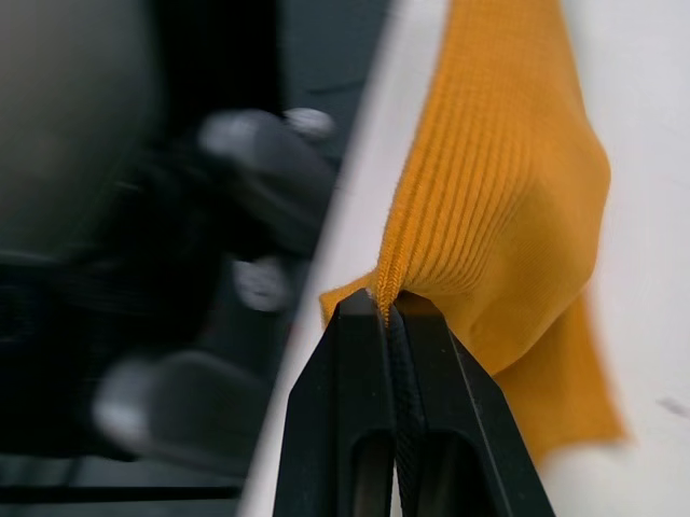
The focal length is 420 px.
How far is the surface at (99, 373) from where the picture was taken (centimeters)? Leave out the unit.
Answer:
33.1
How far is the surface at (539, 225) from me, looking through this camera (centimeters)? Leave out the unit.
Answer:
11.0
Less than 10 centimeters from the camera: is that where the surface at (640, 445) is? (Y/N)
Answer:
N
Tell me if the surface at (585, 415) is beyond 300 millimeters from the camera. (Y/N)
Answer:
N
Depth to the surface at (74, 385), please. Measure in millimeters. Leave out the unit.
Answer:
333
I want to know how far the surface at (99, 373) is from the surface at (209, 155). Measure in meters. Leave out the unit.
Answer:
0.210
